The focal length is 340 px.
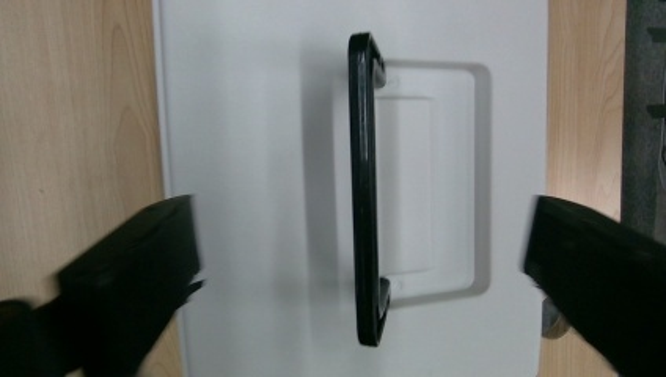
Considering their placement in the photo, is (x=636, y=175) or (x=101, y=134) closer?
(x=101, y=134)

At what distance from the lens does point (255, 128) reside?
0.119m

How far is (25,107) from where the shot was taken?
24.1 cm

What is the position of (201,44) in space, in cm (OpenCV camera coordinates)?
(-4.2, -4.7, 11.1)

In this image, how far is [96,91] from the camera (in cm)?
24.9

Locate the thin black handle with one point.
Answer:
(362, 189)

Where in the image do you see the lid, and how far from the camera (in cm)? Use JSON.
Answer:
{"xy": [252, 157], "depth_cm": 12.0}

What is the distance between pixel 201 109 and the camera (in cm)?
11.3

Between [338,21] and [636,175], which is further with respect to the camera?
[636,175]

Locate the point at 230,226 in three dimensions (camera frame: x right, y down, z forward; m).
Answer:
(-0.036, 0.014, 0.120)

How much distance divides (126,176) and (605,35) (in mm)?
467

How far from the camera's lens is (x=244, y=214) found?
0.121m

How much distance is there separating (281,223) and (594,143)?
1.206ft

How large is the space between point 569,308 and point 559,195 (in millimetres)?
325

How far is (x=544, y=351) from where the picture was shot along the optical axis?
35.7 cm

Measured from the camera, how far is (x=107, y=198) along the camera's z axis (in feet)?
0.842

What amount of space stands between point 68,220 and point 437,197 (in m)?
0.263

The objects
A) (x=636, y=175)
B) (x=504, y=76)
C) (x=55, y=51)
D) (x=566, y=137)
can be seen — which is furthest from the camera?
(x=636, y=175)

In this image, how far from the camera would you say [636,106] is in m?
1.160
